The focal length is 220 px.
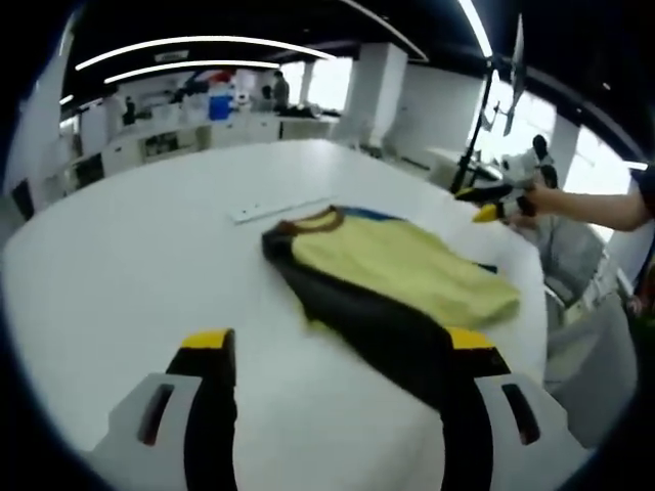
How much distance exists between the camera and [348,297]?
0.24 m

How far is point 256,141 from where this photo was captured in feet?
6.80

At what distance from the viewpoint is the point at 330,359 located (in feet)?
0.66

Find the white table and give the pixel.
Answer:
(133, 256)

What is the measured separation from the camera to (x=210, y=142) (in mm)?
1778

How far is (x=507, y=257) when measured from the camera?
44.1 centimetres

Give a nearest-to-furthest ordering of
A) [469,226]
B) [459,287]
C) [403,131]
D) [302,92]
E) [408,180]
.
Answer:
[459,287]
[469,226]
[408,180]
[403,131]
[302,92]

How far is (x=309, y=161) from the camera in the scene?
2.428 feet

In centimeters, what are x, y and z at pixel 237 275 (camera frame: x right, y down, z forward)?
(-13.1, 4.7, 26.8)

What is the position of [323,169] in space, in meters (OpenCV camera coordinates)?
(-0.039, -0.234, 0.686)

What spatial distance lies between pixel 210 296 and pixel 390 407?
0.784 feet

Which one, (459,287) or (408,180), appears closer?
(459,287)

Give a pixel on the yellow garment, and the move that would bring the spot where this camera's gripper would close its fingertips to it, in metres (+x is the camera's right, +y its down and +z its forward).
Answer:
(399, 268), offset (0.102, -0.007, 0.201)

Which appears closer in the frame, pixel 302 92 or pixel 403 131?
pixel 403 131

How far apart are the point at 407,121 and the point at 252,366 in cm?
506.1

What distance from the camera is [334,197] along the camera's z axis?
1.679 ft

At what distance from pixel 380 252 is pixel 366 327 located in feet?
0.53

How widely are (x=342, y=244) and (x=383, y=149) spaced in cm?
361.7

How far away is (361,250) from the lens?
1.148 feet
